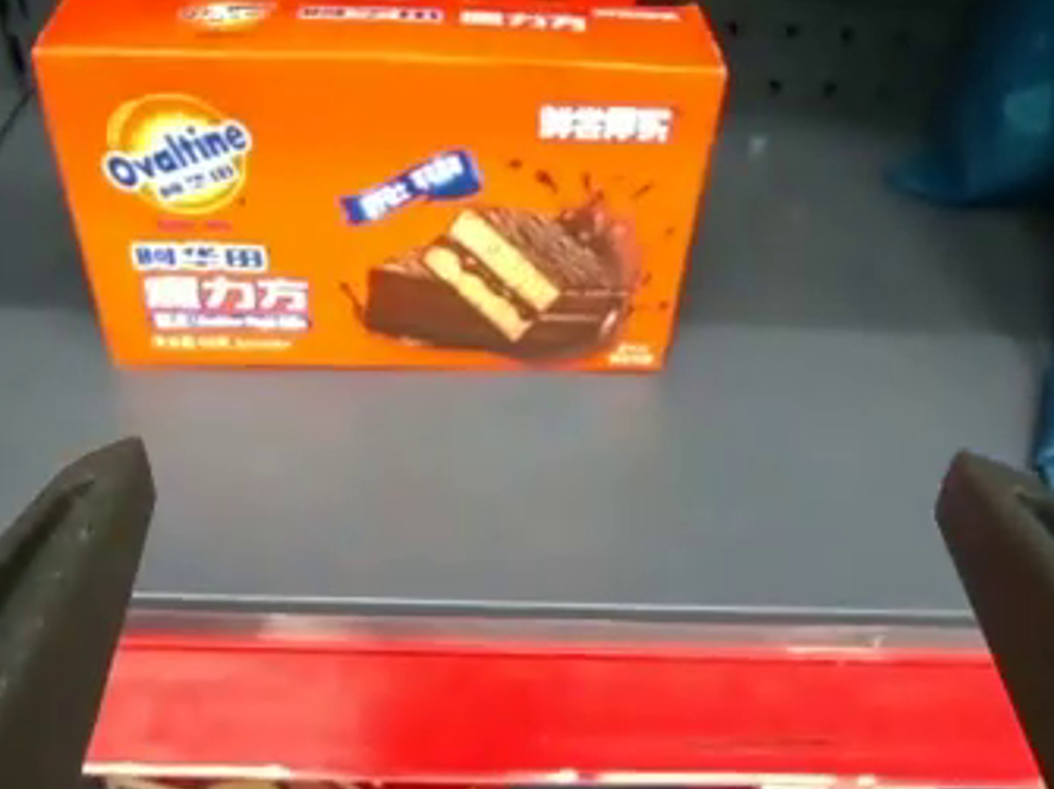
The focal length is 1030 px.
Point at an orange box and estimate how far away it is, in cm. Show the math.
Position in the image: (382, 183)
Edges: (62, 174), (704, 184)
Span in the image = sqrt((704 - 62)**2 + (184 - 174)**2) = 642 px
Actual span ~ 17.8 cm
Depth = focal length * actual span / span in the image = 1030 * 17.8 / 642 = 28.6 cm
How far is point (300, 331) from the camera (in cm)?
32.2
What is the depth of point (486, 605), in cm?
26.9
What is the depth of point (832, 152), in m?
0.452
